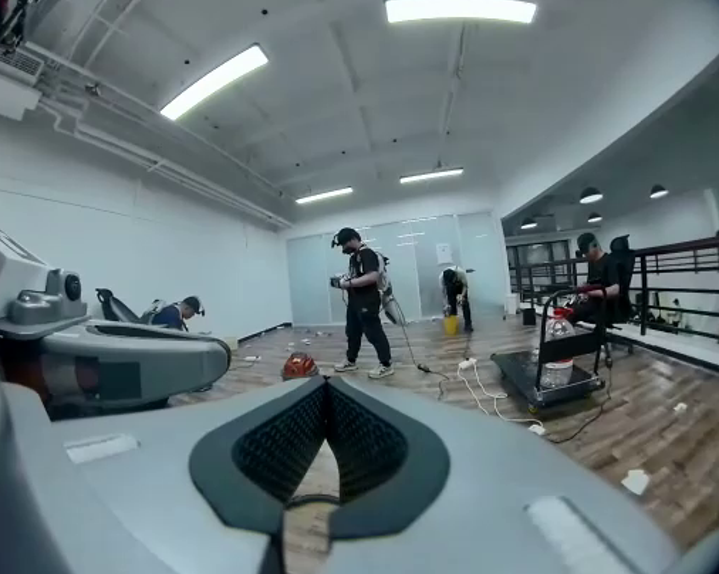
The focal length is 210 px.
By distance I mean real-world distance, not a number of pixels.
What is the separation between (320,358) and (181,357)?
2.976 m

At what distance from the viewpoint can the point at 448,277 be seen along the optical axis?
3.544 metres

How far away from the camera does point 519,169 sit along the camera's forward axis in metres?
3.347

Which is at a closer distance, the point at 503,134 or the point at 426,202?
the point at 503,134

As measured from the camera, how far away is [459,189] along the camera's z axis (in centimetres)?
468.4

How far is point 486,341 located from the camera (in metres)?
2.814

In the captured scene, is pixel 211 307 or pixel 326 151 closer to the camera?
pixel 211 307

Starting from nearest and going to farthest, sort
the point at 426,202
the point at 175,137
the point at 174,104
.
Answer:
the point at 174,104 → the point at 175,137 → the point at 426,202

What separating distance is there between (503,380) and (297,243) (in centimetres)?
516.3

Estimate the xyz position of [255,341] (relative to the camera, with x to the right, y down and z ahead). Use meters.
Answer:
(-2.029, 1.109, 3.878)

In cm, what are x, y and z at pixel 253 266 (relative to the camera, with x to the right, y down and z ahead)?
(-231.5, -43.9, 434.4)

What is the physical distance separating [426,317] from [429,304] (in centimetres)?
29.9

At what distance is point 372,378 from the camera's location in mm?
2173

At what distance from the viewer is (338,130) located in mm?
3280

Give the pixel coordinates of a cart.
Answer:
(561, 372)

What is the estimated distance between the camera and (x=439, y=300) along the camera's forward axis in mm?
4852

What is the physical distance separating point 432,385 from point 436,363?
1.827 feet

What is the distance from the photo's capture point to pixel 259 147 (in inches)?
130.08
